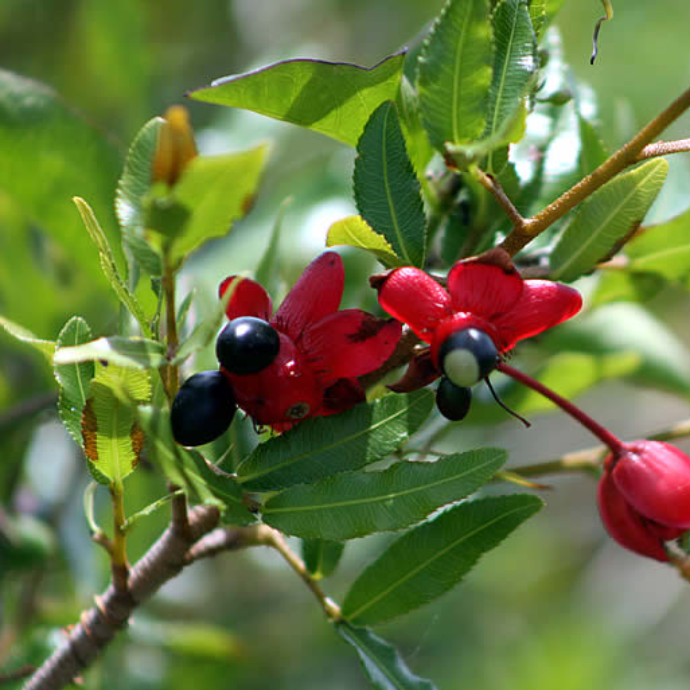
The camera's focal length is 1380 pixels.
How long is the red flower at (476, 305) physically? Approx. 25 millimeters
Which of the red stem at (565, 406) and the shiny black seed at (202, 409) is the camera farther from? The red stem
